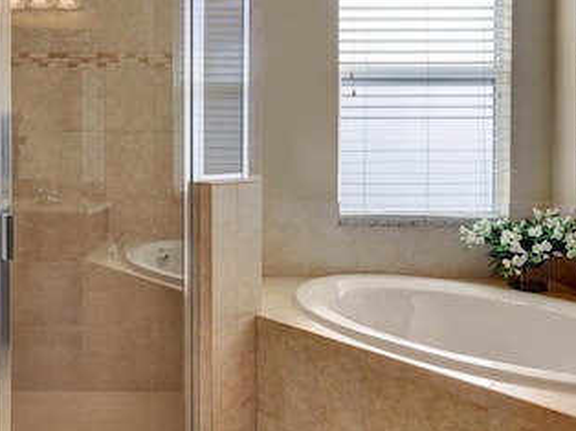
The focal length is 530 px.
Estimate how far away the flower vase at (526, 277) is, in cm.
231.8
